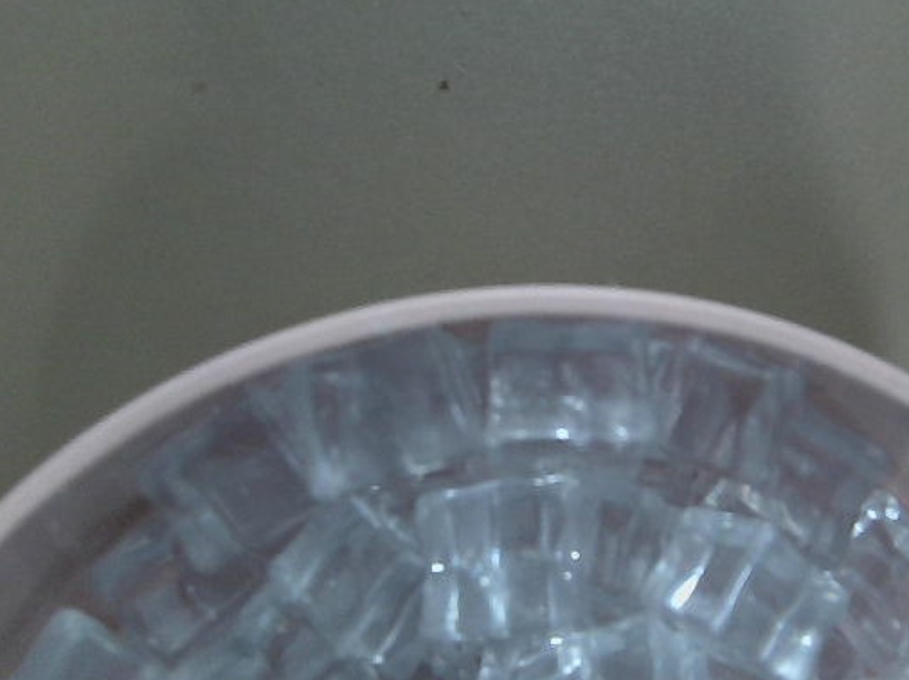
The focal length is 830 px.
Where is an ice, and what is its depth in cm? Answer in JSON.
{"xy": [731, 580], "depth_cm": 16.1}
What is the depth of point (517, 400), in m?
0.164
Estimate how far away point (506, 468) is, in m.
0.162
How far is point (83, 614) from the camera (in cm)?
14.6
